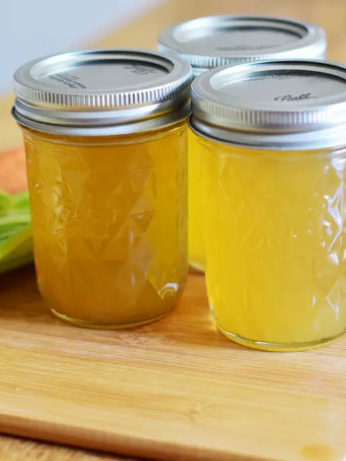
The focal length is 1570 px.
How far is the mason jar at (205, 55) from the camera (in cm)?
68.2
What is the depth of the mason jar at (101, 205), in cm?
62.2
